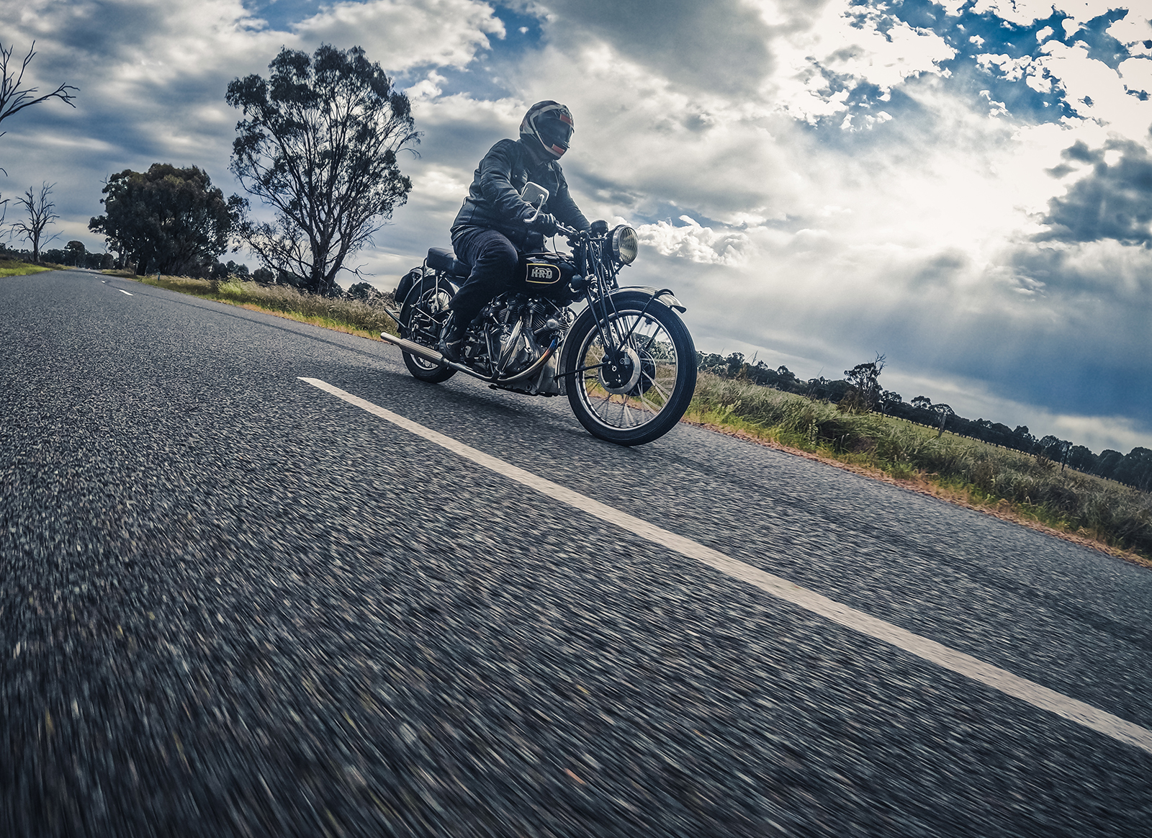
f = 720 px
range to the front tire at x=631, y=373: 3.135 m
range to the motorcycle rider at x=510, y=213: 3.451 m
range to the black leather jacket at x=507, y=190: 3.534 m
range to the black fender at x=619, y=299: 3.241 m
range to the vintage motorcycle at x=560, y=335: 3.404 m
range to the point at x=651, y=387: 3.157 m
